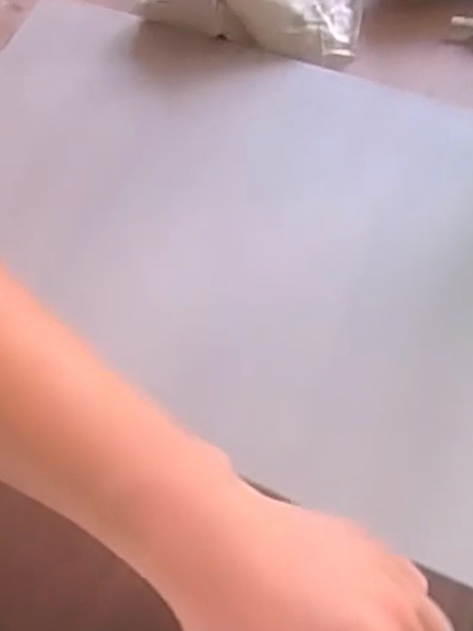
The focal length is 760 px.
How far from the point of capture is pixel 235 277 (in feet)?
1.485

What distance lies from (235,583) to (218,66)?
36.9cm

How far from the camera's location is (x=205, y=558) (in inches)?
10.58

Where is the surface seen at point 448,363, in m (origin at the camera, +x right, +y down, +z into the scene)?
(0.117, 0.026, 0.412)

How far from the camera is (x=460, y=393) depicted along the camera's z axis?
1.327 ft

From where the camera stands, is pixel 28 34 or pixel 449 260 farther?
pixel 28 34

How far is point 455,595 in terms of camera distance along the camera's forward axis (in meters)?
0.343

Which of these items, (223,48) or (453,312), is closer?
(453,312)

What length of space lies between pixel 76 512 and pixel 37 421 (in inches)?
1.49

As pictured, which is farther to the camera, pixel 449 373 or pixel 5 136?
pixel 5 136

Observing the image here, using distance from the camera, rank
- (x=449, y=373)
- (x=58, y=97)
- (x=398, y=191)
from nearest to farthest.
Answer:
(x=449, y=373)
(x=398, y=191)
(x=58, y=97)

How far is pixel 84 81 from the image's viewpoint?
52.2 centimetres

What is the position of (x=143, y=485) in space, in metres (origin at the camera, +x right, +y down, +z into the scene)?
(-0.032, 0.059, 0.264)

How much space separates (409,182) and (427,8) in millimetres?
177

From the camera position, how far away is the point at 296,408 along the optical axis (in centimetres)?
40.6

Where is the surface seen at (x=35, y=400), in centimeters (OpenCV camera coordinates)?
(-6.9, 2.9, 26.1)

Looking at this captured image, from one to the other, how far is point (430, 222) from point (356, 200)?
46 millimetres

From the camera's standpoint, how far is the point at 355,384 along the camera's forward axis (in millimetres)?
411

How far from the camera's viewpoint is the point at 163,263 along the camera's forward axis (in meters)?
0.459

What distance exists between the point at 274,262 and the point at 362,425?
0.114 m

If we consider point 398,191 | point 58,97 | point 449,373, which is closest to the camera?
point 449,373

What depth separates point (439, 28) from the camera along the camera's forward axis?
0.549 meters

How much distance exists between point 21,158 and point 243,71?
0.160 meters
